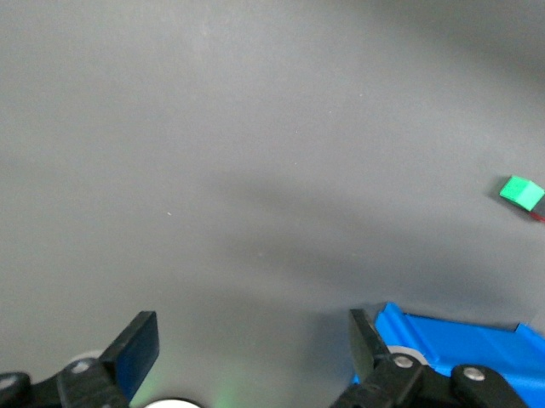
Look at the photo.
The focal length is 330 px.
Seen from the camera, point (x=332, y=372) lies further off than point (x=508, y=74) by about 16 centimeters.
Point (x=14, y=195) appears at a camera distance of 49 centimeters.
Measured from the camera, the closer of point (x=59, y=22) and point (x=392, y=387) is point (x=392, y=387).
